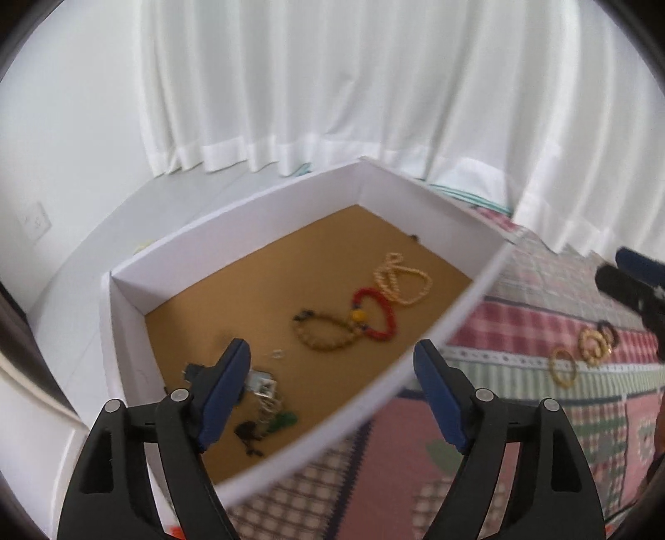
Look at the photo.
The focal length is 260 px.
So how far away from us is point (180,330) in this picture (cm)? Reply in plain English.
It's roughly 30.5 centimeters from the lens.
Is point (322,54) nearer than 79 centimeters to the camera or not? Yes or no?
yes
At what distance from the camera does point (366,194) appear (cm)? Reply in plain English.
47.3 centimeters or so.
what is distance of point (359,90) to the camera
[cm] Reply in plain English.
The depth is 43.7 centimeters.
Of point (434,376) and point (279,60), which is a longer way from the camera? Reply in plain English.
Point (279,60), I'd say.
Point (359,90) to point (434,376), how far (cm)? Reply in plain English.
55.4 centimeters or so.
